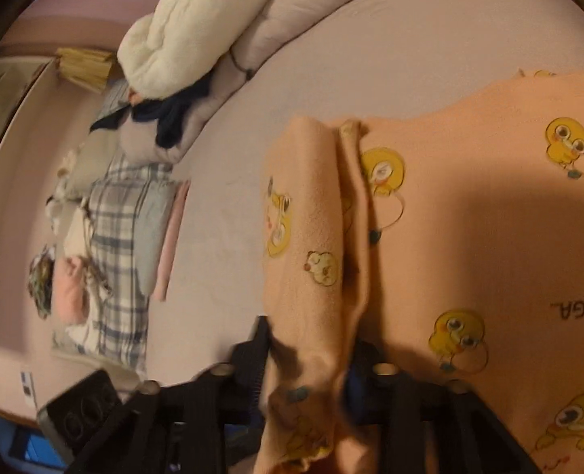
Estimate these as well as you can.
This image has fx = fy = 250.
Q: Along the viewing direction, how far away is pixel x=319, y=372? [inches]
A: ~3.2 inches
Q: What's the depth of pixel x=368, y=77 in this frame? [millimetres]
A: ~138 millimetres
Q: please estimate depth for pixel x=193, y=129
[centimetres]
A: ~48.9 centimetres
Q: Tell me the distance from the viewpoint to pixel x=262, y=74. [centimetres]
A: ~30.5 centimetres
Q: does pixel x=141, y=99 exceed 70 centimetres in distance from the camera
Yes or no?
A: no
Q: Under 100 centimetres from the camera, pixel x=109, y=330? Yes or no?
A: yes
